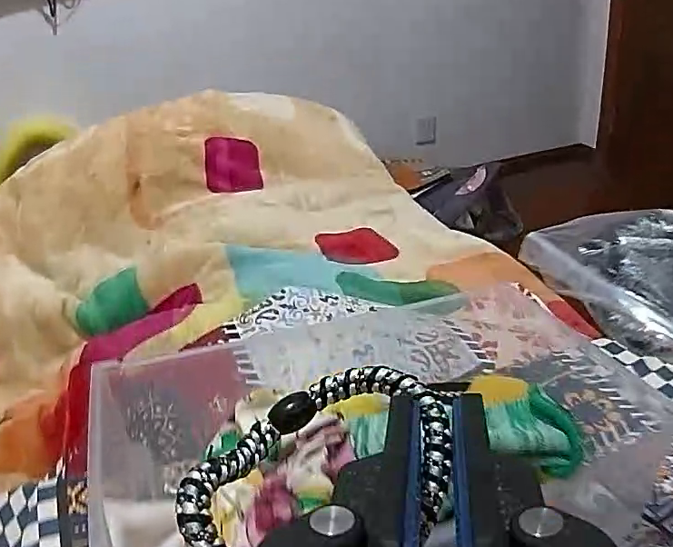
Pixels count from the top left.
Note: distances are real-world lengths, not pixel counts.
Input: I'm wondering how far point (x=104, y=399) is from point (x=183, y=396).
Output: roughly 0.053 m
Input: Point to any bag.
Output: (x=630, y=267)
Input: i need the depth for point (x=184, y=45)
Output: roughly 1.448 m
